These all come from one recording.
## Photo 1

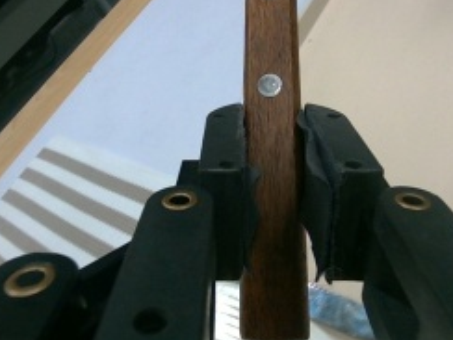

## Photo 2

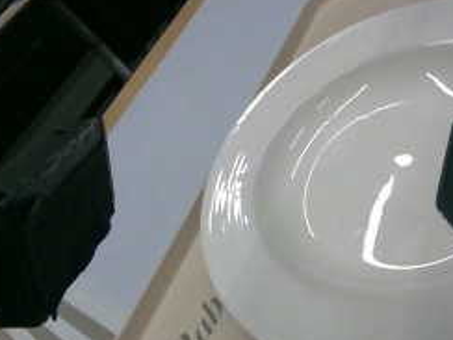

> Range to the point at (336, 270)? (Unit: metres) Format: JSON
{"result_m": 0.204}
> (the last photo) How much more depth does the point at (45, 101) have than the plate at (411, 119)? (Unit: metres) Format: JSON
{"result_m": 1.504}
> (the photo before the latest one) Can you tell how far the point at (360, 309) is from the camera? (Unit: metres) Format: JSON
{"result_m": 0.182}
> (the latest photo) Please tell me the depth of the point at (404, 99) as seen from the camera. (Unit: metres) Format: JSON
{"result_m": 0.243}
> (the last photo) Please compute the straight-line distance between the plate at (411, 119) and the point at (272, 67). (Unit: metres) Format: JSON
{"result_m": 0.136}
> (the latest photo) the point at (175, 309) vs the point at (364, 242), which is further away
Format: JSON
{"result": "point at (175, 309)"}
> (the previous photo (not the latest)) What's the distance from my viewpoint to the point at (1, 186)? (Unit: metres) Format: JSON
{"result_m": 0.362}
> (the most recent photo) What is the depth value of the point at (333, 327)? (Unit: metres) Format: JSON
{"result_m": 0.162}
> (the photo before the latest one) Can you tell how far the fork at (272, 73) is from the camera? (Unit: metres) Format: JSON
{"result_m": 0.105}
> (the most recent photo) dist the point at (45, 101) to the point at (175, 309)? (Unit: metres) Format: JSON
{"result_m": 1.699}
